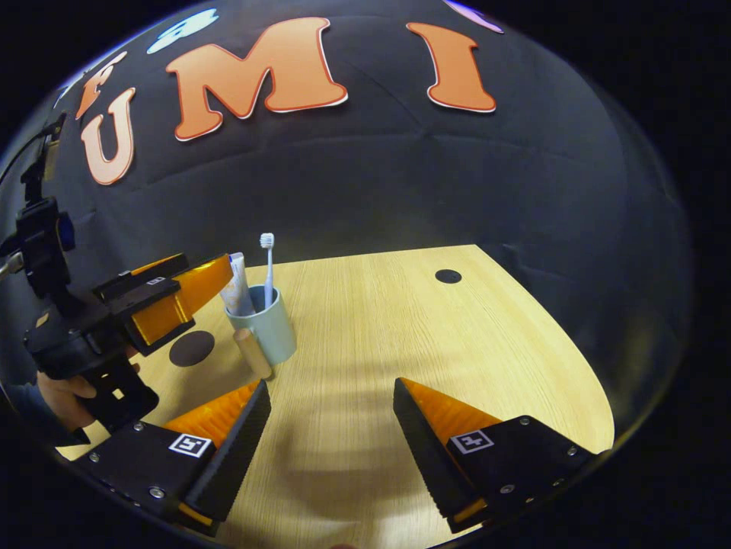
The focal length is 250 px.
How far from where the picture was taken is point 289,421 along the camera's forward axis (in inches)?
8.54

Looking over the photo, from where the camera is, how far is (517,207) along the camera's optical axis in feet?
1.632

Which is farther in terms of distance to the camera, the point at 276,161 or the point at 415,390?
the point at 276,161

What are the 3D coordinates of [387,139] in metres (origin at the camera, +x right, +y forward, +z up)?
(0.052, 0.401, 0.288)

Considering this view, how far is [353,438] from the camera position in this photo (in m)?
0.198

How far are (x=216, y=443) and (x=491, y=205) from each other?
0.619 metres

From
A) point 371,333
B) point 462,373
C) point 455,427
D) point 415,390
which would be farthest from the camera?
point 371,333

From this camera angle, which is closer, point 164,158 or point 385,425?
point 385,425

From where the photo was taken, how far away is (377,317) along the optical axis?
1.238 feet

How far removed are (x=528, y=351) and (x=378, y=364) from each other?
0.216 m

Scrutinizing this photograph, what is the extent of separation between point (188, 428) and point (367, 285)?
0.408m

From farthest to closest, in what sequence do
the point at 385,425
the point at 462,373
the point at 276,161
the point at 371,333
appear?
the point at 276,161, the point at 371,333, the point at 462,373, the point at 385,425

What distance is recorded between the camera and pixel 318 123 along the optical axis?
369 mm

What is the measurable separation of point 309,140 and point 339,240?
262 mm

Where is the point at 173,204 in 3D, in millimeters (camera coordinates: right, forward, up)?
(-461, 440, 203)

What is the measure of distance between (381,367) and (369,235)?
0.349 m

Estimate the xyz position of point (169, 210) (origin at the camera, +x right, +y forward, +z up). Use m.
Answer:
(-0.481, 0.447, 0.192)

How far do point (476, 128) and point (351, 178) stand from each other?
297mm

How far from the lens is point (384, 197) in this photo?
1.599 ft

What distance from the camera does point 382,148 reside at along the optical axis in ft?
1.356

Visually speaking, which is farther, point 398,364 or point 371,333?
point 371,333

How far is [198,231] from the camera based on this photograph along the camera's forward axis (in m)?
0.501

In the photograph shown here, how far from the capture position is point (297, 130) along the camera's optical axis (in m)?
0.375
